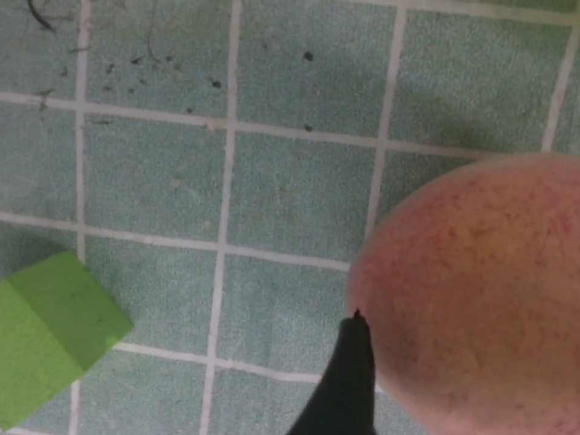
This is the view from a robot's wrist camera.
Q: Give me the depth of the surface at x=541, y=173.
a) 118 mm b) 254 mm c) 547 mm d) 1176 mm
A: a
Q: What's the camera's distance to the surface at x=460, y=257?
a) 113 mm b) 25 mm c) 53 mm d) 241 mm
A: a
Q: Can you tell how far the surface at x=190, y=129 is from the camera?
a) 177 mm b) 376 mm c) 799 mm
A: a
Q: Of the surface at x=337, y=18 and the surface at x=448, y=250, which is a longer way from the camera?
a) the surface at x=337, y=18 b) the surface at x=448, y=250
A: a
